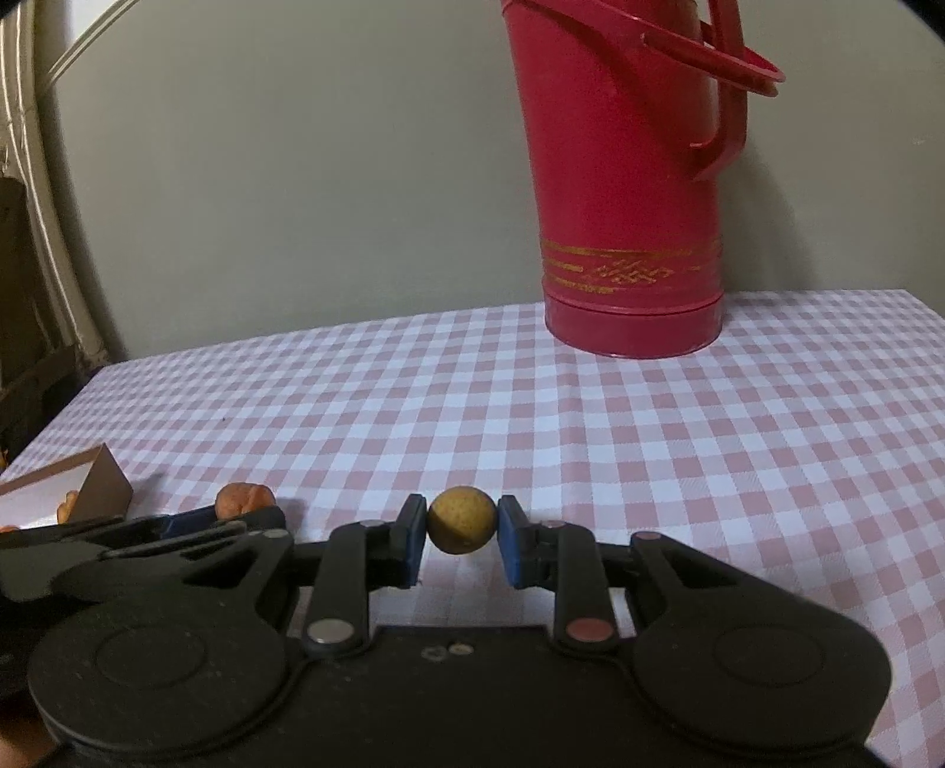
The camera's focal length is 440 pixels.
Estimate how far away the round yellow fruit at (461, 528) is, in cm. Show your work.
Actual size ≈ 2.1 cm
Edge pixels: (461, 486), (461, 554)
Size in the image = 554 − 486 = 68 px
Distance from the camera = focal length × actual size ÷ size in the image = 440 × 2.1 ÷ 68 = 13.6 cm
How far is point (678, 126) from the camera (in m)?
0.204
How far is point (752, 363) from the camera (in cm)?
25.9
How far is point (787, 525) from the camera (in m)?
0.152
